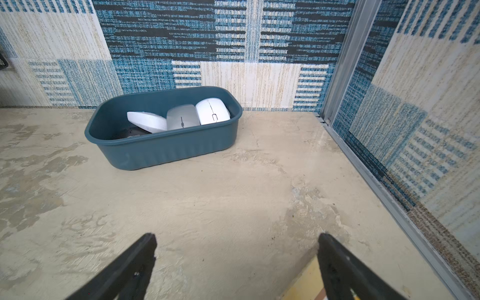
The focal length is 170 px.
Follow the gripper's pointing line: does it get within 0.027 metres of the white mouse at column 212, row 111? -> No.
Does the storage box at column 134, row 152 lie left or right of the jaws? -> Easy: left.
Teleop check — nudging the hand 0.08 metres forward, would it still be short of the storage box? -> Yes.
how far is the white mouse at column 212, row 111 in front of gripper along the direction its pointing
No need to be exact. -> About 0.26 metres.
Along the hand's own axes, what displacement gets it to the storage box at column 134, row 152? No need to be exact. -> Move 0.16 metres left, 0.03 metres down and 0.16 metres forward.
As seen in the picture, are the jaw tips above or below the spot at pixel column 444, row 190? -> In the picture, the jaw tips are below the spot at pixel column 444, row 190.
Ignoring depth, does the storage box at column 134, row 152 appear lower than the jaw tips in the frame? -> No.
